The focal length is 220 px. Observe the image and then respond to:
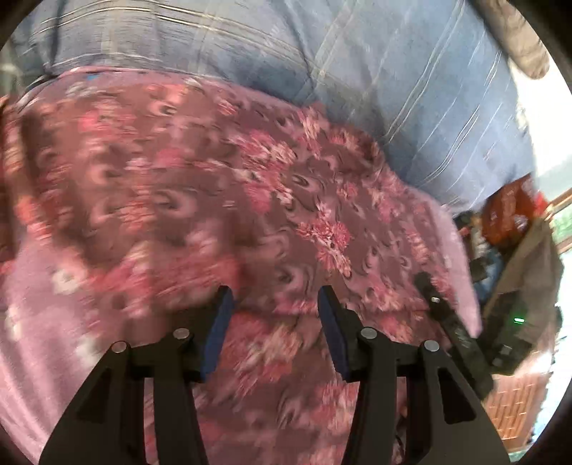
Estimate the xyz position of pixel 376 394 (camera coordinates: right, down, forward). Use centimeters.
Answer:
(2.8, 4.5, 4.5)

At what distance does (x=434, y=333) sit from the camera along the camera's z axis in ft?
0.56

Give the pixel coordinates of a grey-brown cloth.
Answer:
(529, 272)

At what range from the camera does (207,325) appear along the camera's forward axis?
0.08 meters

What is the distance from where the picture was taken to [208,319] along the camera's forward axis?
3.14 inches

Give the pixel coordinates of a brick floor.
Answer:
[515, 404]

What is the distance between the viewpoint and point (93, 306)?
0.07m

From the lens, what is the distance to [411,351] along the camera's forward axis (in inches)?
2.50

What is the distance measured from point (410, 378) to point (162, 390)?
0.08m

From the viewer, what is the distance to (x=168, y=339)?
6.6 cm

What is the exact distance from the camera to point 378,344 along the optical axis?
65 millimetres

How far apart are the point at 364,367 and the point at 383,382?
1.2 cm

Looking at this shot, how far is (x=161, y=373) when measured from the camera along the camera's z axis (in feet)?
0.17

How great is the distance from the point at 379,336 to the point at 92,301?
0.12 meters

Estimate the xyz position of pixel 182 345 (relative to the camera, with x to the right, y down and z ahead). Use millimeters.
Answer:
(-33, 38, 65)

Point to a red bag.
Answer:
(508, 215)

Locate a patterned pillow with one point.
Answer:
[518,43]
